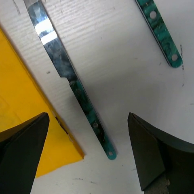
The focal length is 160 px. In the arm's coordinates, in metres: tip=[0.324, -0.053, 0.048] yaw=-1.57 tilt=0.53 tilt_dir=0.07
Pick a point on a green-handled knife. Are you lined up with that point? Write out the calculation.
Green-handled knife: pixel (74, 83)
Where the gripper would land: (90, 103)
Gap right in the image: about -0.017 m
Gap up in the image: about 0.024 m
Image right, in the arm's axes = (cos(yaw), sin(yaw)) = (cos(-1.57), sin(-1.57)) = (0.001, -1.000)
Image up, in the arm's axes = (-sin(yaw), cos(yaw)) = (1.000, 0.001)
Move = gap right * image right + gap up * image up = -0.017 * (0.001, -1.000) + 0.024 * (1.000, 0.001) = (0.024, 0.017) m
Target = tip + move = (0.324, -0.053) + (0.024, 0.017) = (0.348, -0.036) m
Distance to move = sqrt(0.024^2 + 0.017^2) = 0.029 m
Lined up (within 0.02 m)? 0.029 >= 0.02, so no
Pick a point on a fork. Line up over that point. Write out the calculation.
Fork: pixel (159, 32)
Where the gripper would land: (90, 103)
Gap right in the image: about 0.066 m
Gap up in the image: about 0.076 m
Image right, in the arm's axes = (cos(yaw), sin(yaw)) = (cos(-1.57), sin(-1.57)) = (0.001, -1.000)
Image up, in the arm's axes = (-sin(yaw), cos(yaw)) = (1.000, 0.001)
Move = gap right * image right + gap up * image up = 0.066 * (0.001, -1.000) + 0.076 * (1.000, 0.001) = (0.076, -0.066) m
Target = tip + move = (0.324, -0.053) + (0.076, -0.066) = (0.400, -0.119) m
Distance to move = sqrt(0.076^2 + (-0.066)^2) = 0.101 m
Lined up before the move (within 0.02 m)? 0.101 >= 0.02, so no
